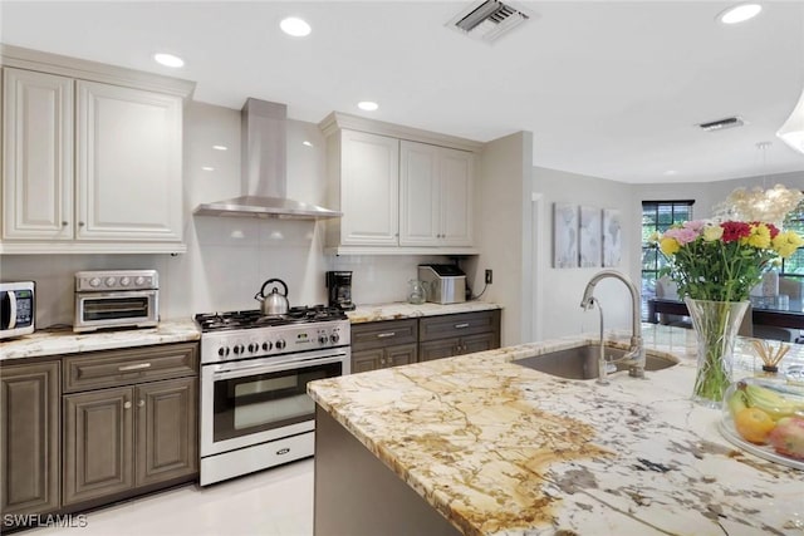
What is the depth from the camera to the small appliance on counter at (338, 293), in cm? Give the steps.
Edges: (344, 270), (344, 310)
True span across the line of sight ~ 31.5 cm
Span in pixels = 310 - 270 = 40 px
Focal length ~ 400 px
Depth = focal length * true span / span in pixels = 400 * 31.5 / 40 = 315.0 cm
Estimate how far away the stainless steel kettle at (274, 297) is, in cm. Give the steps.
Edges: (272, 278), (272, 316)
True span across the line of sight ~ 26.0 cm
Span in pixels = 316 - 278 = 38 px
Depth = focal length * true span / span in pixels = 400 * 26.0 / 38 = 273.7 cm
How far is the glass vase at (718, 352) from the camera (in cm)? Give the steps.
Edges: (717, 300), (712, 407)
True span across the line of sight ~ 32.3 cm
Span in pixels = sqrt((717 - 712)**2 + (407 - 300)**2) = 107 px
Depth = focal length * true span / span in pixels = 400 * 32.3 / 107 = 120.7 cm
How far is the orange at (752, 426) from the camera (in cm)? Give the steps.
Edges: (734, 425), (775, 425)
True span across the line of sight ~ 9.5 cm
Span in pixels = 775 - 734 = 41 px
Depth = focal length * true span / span in pixels = 400 * 9.5 / 41 = 92.7 cm
